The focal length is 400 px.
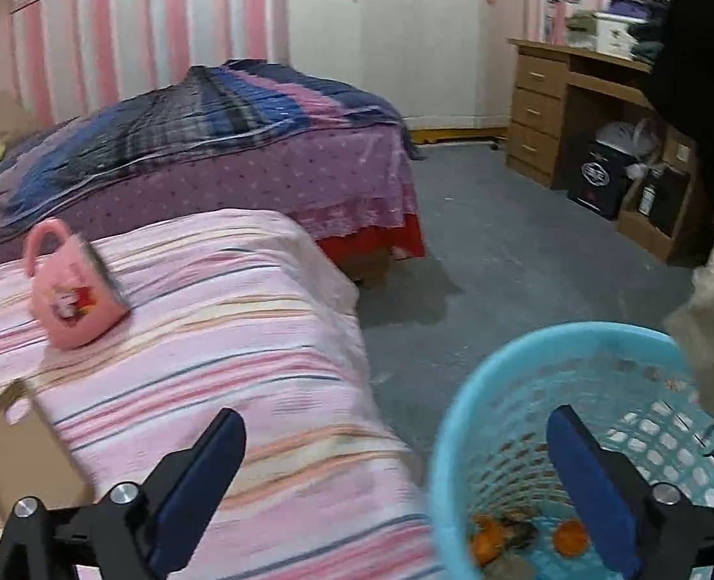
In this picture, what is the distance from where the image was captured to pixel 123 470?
0.18 metres

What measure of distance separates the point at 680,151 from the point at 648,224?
1.147 ft

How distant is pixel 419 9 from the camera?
189.4 centimetres

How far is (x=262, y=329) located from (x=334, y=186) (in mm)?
661

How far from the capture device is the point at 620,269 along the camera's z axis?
1.19 m

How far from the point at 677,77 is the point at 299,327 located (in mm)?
1428

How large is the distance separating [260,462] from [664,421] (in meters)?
0.30

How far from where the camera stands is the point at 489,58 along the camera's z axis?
2178 mm

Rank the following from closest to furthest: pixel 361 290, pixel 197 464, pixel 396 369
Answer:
pixel 197 464, pixel 396 369, pixel 361 290

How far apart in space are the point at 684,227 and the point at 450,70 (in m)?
1.69

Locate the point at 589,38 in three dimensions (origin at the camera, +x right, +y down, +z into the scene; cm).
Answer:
(118.2, -136.1, 151.6)

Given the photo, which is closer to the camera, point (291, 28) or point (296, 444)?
point (296, 444)

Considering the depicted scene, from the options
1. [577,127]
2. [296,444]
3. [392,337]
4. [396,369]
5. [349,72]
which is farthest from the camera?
[349,72]

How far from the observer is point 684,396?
21.6cm

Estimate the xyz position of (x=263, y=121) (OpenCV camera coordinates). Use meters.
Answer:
(-0.213, -0.372, 0.810)

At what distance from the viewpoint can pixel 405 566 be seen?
0.14m

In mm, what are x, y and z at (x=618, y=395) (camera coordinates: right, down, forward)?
(204, 82, 254)

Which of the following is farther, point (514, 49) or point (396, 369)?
point (514, 49)

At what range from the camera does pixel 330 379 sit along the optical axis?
24.0cm

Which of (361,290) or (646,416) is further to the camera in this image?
(361,290)

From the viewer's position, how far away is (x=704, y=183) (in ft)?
3.24

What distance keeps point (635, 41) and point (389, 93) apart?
4.668ft

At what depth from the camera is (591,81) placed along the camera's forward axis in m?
1.31
